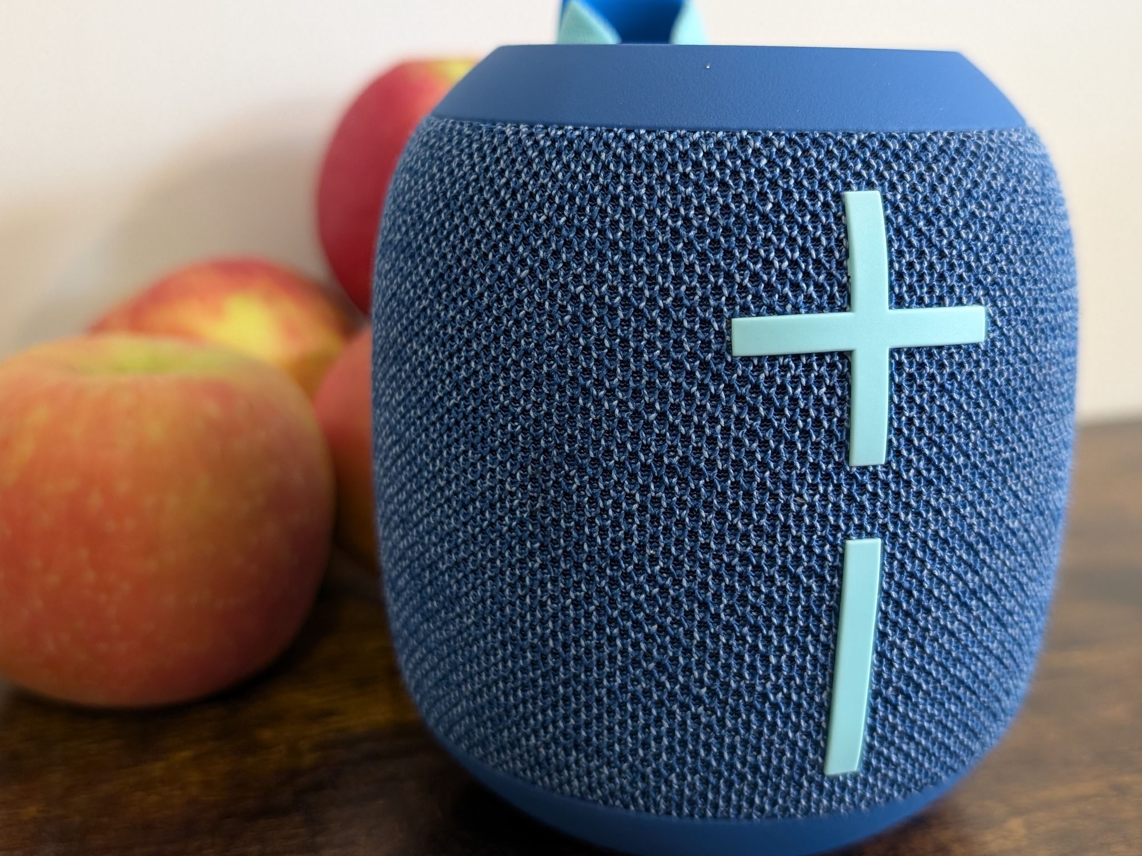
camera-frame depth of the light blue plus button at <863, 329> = 188 mm.
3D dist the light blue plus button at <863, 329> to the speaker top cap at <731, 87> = 36 mm.
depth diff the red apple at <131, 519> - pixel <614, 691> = 46 mm.
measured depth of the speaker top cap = 194 mm.
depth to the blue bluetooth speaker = 189 mm.
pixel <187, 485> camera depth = 250 mm.
